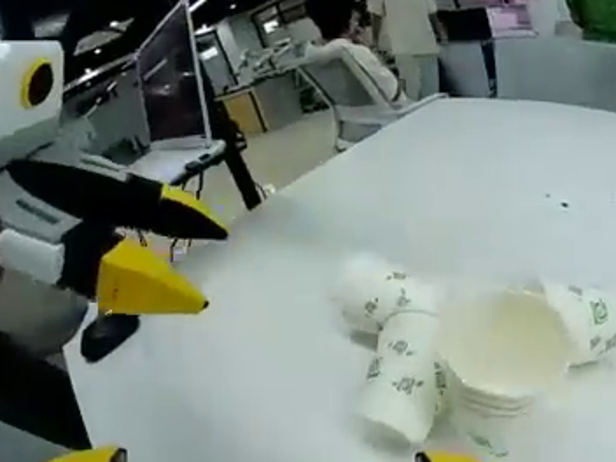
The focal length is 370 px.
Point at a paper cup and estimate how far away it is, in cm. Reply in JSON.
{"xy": [373, 289], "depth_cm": 30.0}
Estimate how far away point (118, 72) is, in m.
4.669
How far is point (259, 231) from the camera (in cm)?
61.5
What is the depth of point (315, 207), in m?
0.616
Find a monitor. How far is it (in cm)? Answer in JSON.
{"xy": [167, 62], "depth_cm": 56.4}
